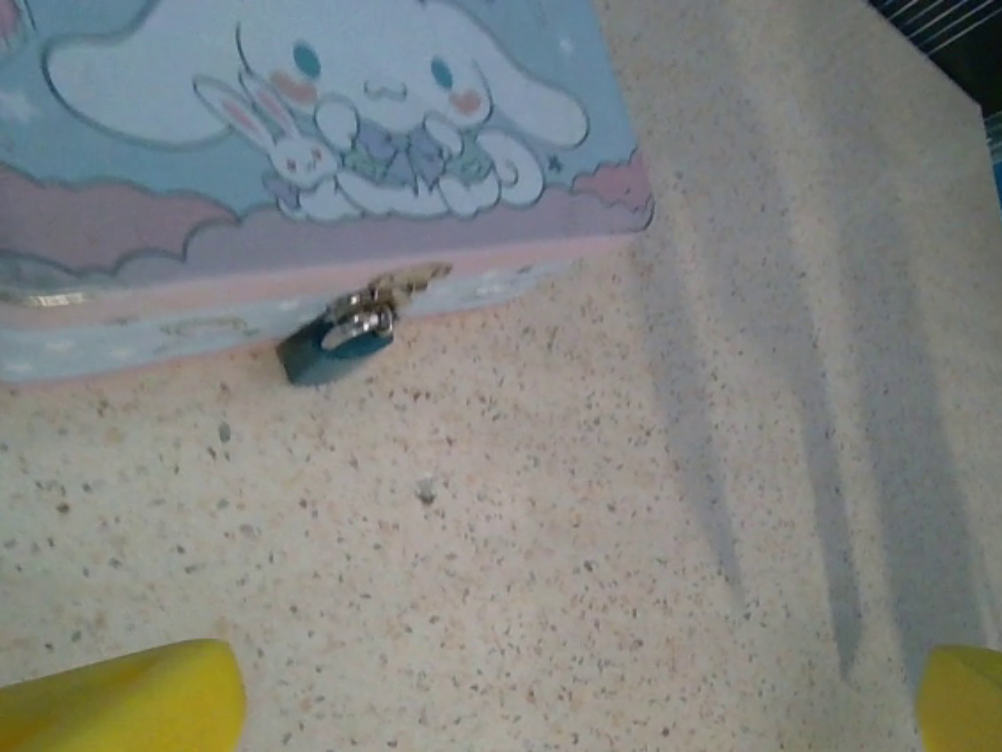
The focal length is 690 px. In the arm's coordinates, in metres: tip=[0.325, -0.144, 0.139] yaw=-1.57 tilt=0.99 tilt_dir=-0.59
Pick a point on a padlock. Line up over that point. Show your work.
Padlock: pixel (337, 346)
Going straight down, the gripper lands at: (272, 654)
Error right in the picture ≈ -0.002 m
Error up in the picture ≈ 0.081 m
Picture right, in the arm's axes = (cos(yaw), sin(yaw)) = (cos(-1.57), sin(-1.57)) = (0.001, -1.000)
Picture up, in the arm's axes = (-sin(yaw), cos(yaw)) = (1.000, 0.001)
Move = error right × picture right + error up × picture up = -0.002 × (0.001, -1.000) + 0.081 × (1.000, 0.001) = (0.081, 0.002) m
Goal = tip + move = (0.325, -0.144) + (0.081, 0.002) = (0.406, -0.142) m
Distance to move = √(0.081² + 0.002²) = 0.081 m
Lined up before moving (within 0.02 m)? 0.081 ≥ 0.02, so no
